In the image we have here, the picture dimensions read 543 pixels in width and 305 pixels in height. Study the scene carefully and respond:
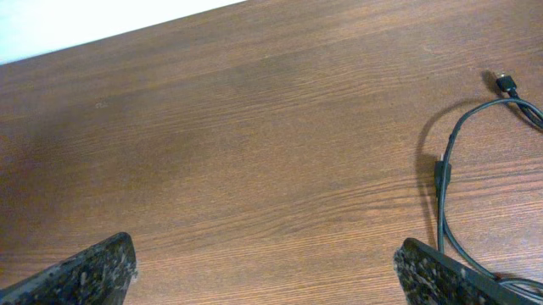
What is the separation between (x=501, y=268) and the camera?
0.285 meters

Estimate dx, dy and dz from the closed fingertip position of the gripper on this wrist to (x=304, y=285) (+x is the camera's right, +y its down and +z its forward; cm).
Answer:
(3.7, 11.7, 21.6)

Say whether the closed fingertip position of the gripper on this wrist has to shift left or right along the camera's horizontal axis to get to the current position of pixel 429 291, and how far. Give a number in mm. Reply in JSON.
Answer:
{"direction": "right", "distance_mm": 48}

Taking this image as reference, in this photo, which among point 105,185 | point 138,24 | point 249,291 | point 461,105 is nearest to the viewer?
point 249,291

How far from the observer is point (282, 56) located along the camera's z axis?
1.452ft

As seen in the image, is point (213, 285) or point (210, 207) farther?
point (210, 207)

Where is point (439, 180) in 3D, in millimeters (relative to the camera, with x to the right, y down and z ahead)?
(196, 32, 319)

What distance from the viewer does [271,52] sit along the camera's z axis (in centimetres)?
45.0

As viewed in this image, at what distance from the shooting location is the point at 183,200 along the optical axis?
375 millimetres

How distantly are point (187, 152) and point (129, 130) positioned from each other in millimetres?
114

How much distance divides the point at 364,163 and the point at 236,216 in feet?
0.582

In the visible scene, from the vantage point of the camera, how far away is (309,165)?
364mm

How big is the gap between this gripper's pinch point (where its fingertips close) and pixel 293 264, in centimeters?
24.7

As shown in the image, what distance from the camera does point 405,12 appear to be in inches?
17.13

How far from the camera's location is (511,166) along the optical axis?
1.055 feet

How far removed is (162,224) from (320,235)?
207mm

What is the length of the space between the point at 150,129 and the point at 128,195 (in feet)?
0.349

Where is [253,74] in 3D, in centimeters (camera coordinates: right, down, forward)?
(-3.0, -12.4, 43.8)

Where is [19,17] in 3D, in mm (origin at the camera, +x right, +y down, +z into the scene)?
(-440, -237, 478)

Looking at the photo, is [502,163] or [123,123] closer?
[502,163]

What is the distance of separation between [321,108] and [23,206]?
473 mm

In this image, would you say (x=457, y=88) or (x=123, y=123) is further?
(x=123, y=123)

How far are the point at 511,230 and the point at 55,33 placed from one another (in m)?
0.769

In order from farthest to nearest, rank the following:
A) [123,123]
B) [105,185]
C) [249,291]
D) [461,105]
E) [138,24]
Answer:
[138,24]
[123,123]
[105,185]
[461,105]
[249,291]

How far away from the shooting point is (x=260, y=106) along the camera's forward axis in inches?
16.27

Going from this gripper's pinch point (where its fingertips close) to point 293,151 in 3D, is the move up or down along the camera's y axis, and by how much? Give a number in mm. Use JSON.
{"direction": "up", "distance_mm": 36}

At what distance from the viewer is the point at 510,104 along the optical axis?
0.350 meters
